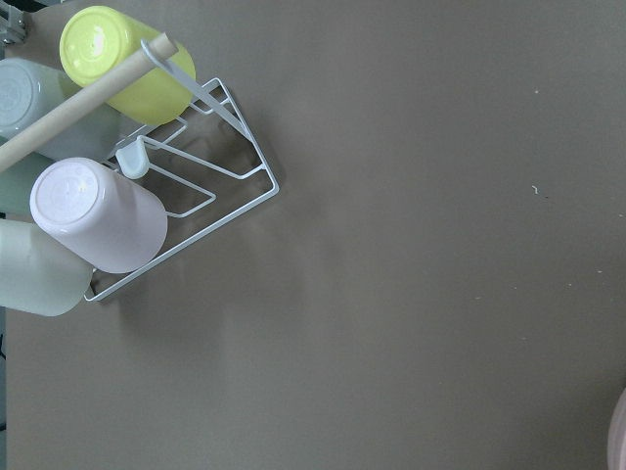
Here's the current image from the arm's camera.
Looking at this photo, what's the depth of the point at (516, 115)?
Answer: Approximately 15.7 inches.
Does the point at (218, 202) lie farther from the camera than the point at (139, 86)? Reply YES or NO.
Answer: YES
Is it the point at (217, 23) or the point at (507, 340) that's farther from the camera?
Answer: My answer is the point at (217, 23).
Camera distance of the point at (348, 291)?
Answer: Roughly 16.4 inches.
Let me know the depth of the point at (65, 238).
Answer: I'd say 12.1 inches.
